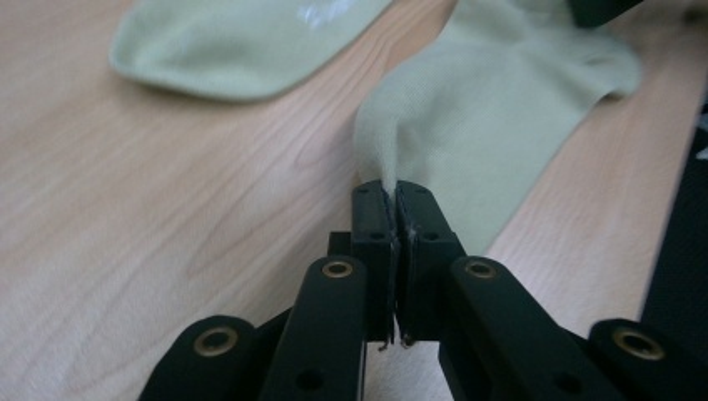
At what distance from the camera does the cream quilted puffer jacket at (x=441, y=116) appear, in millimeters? Not in view
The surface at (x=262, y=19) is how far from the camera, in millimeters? 164
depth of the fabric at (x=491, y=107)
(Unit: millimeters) 154
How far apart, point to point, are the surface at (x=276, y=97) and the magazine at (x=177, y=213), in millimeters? Not in this picture
